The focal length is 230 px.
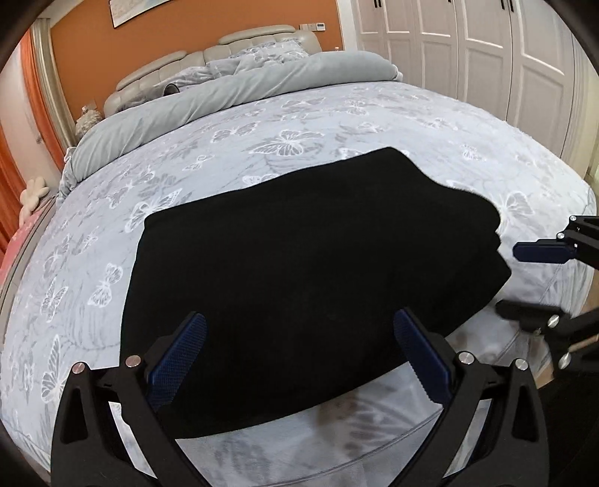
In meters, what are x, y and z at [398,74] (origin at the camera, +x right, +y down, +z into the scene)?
(0.480, -0.807, 0.808)

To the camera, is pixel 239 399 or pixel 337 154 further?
pixel 337 154

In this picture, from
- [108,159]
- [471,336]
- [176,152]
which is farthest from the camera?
[108,159]

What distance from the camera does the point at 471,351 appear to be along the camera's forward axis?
11.7 centimetres

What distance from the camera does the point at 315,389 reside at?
0.364 ft

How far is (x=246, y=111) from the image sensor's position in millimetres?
672

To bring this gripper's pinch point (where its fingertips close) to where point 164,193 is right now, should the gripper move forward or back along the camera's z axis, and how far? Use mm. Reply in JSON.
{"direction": "forward", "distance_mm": 227}

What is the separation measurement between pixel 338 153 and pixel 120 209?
0.43 m

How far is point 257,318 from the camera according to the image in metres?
0.13

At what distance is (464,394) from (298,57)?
5.336ft

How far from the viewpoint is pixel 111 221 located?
0.34 m

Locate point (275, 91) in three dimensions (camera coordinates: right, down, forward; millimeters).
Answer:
(-91, -614, 783)

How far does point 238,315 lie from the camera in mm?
137

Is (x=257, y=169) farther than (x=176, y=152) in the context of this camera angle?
No

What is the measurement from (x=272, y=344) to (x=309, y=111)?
0.59 metres

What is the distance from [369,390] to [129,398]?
132mm

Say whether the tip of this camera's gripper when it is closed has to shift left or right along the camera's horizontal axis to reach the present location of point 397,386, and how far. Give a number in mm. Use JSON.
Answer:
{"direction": "right", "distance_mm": 64}

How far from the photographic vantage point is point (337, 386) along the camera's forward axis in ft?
0.37

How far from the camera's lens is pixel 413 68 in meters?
1.25

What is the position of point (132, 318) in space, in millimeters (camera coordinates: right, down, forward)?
(-137, 63, 147)

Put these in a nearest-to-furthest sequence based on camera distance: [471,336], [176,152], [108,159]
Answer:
1. [471,336]
2. [176,152]
3. [108,159]

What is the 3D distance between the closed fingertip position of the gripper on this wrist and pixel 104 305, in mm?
257

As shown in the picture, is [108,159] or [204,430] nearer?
[204,430]

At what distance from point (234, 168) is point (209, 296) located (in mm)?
268

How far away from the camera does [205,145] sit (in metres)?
0.49

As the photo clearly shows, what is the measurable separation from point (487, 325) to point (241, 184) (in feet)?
1.10

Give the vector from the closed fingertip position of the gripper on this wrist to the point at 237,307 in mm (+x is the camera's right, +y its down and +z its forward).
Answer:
(-38, 6, 10)
